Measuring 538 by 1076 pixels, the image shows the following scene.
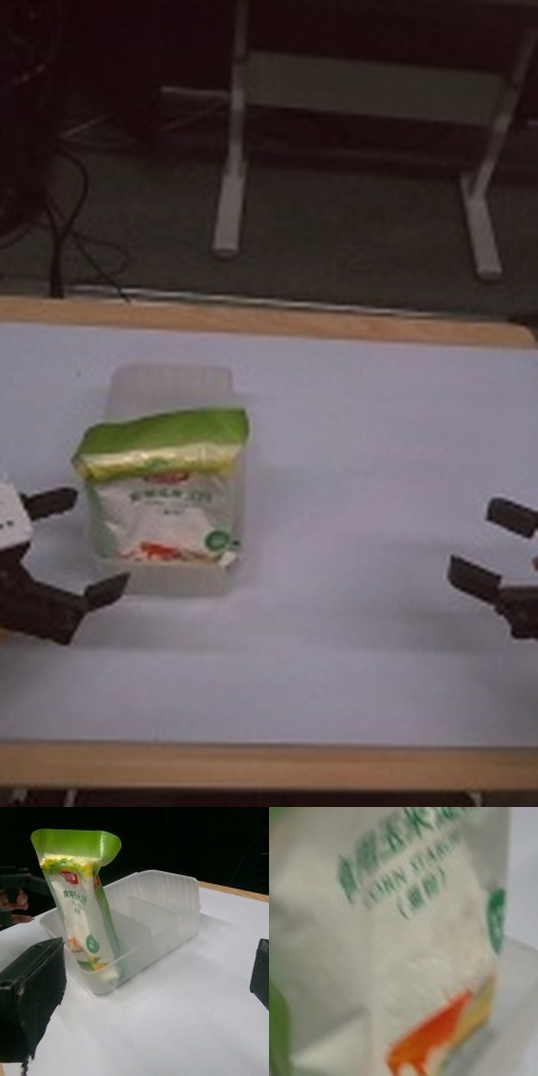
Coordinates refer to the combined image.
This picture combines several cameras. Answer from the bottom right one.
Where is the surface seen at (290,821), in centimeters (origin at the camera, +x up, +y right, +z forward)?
(2.2, -2.1, 9.4)

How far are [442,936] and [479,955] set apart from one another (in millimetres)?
25

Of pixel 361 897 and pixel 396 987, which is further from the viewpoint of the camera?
pixel 396 987

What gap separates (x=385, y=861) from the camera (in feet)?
0.436

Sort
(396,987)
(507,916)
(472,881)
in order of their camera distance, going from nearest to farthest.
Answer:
(396,987) < (472,881) < (507,916)

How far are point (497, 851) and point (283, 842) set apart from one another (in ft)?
0.352

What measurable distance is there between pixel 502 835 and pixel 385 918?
0.228 ft

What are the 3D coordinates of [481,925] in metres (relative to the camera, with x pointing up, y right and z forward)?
(0.006, 0.028, 0.184)

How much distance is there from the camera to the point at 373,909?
129 mm

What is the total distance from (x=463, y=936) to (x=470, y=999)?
2.3cm

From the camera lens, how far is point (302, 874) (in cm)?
10.0

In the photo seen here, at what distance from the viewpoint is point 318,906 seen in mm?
106

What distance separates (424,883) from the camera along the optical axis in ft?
0.498

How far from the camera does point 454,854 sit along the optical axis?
163 mm

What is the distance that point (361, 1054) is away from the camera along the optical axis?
0.131 m

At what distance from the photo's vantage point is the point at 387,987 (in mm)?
143

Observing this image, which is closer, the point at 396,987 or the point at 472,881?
the point at 396,987
